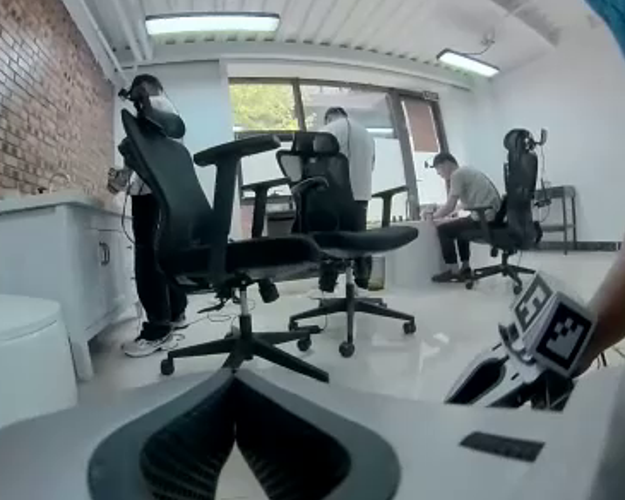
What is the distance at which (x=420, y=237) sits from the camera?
97.35 inches

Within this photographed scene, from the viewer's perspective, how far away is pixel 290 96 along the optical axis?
317.8 cm

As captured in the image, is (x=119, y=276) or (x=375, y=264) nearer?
(x=119, y=276)

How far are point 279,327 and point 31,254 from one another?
1.346 m

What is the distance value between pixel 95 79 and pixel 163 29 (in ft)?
2.714

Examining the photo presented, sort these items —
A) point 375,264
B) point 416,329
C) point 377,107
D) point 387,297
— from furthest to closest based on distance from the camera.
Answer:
point 377,107, point 375,264, point 387,297, point 416,329

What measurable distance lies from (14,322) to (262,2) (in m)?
3.197

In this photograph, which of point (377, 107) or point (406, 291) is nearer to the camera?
point (406, 291)

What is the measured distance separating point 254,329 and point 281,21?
316.6cm

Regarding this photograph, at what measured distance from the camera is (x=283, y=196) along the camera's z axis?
3112 mm

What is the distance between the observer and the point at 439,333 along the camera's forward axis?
1.369 m

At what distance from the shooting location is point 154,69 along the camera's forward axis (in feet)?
7.348

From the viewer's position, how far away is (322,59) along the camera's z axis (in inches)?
114.33

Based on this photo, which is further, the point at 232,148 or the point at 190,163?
the point at 190,163

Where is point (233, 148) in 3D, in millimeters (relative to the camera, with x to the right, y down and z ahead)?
(-190, -262, 609)

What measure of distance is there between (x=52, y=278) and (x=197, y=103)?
8.418 feet

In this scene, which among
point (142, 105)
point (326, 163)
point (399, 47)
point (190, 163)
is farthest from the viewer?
point (399, 47)

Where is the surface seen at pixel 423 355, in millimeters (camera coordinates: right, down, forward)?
(509, 459, 1150)

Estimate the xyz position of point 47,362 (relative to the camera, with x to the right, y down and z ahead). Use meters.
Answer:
(-0.498, 0.242, 0.313)

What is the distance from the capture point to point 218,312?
1.829m

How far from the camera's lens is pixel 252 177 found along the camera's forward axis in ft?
9.864

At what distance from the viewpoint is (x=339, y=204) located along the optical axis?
1626 mm

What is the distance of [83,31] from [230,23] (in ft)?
4.336
